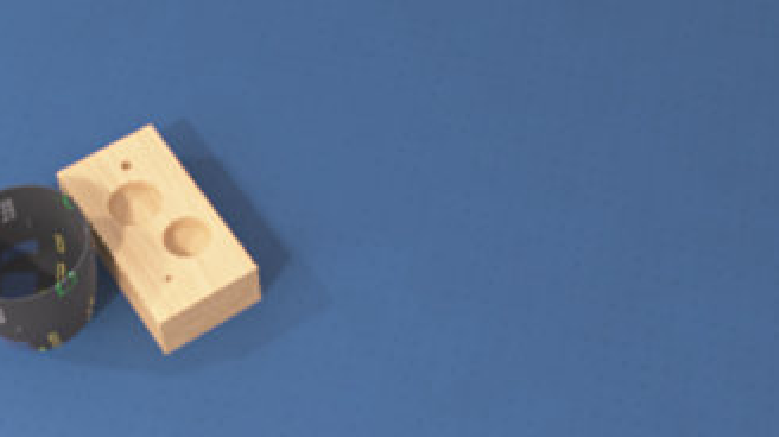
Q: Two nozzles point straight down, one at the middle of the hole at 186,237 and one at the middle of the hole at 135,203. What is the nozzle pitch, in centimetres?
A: approx. 4.0 centimeters
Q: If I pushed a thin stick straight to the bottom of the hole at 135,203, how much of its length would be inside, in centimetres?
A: approx. 0.9 centimeters
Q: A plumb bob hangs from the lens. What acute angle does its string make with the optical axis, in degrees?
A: approx. 33 degrees
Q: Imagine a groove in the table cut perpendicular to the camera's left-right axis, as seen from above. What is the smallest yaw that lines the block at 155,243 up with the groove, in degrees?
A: approx. 35 degrees
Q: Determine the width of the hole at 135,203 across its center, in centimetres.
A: approx. 3.3 centimeters
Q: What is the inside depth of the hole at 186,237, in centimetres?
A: approx. 1.2 centimeters
